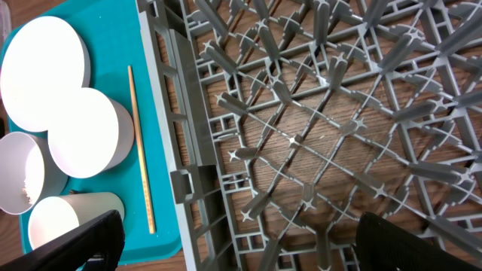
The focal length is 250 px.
For the fingertips, which is closer: the white cup at (62, 211) or the teal tray at (102, 19)?

the white cup

